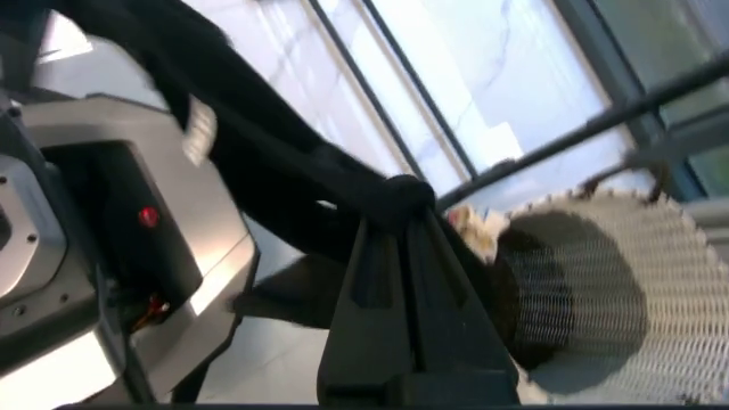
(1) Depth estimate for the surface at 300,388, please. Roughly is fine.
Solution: Approximately 32 in.
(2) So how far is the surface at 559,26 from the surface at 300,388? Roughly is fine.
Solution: Straight line: 52 in.
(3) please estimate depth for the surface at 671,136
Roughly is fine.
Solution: The surface at 671,136 sits about 42 in away.
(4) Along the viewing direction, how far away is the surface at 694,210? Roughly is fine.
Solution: Roughly 38 in from the viewpoint.
